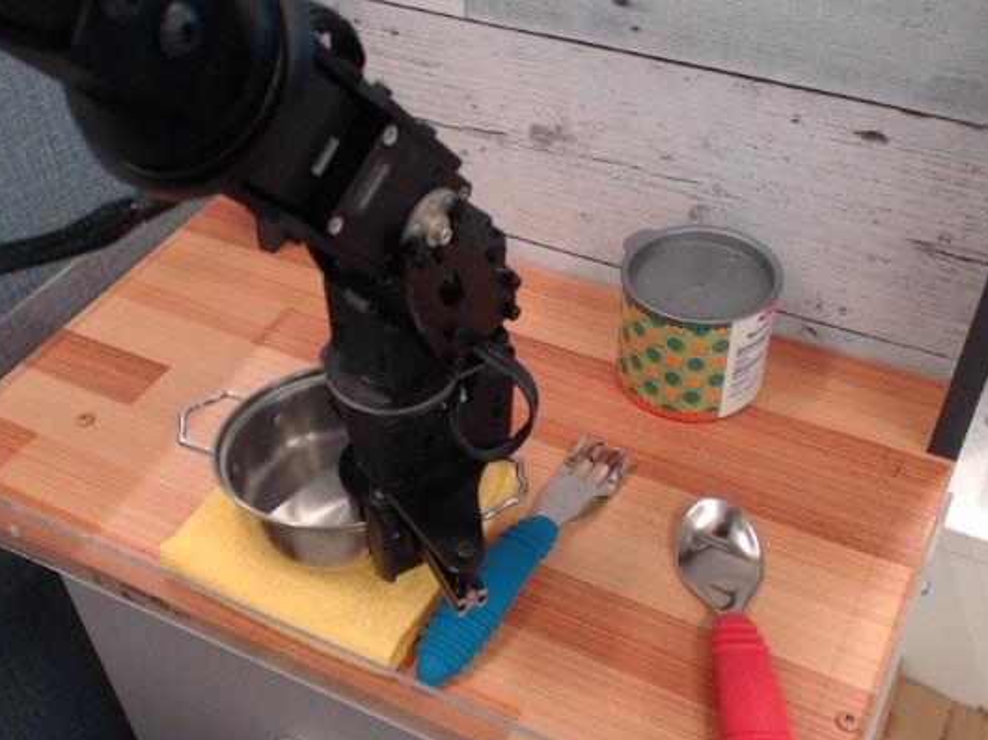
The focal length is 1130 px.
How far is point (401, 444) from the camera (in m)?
0.34
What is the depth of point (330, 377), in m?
0.32
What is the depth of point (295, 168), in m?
0.23
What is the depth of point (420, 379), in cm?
32.0
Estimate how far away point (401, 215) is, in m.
0.26
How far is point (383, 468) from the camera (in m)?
0.35
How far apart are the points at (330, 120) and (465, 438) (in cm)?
14.5
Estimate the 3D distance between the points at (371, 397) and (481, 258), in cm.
5.6
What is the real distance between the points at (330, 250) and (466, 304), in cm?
5.9
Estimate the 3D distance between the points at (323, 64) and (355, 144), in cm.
2.2
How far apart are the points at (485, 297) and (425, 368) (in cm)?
2.8
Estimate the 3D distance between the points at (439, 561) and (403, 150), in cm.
15.5
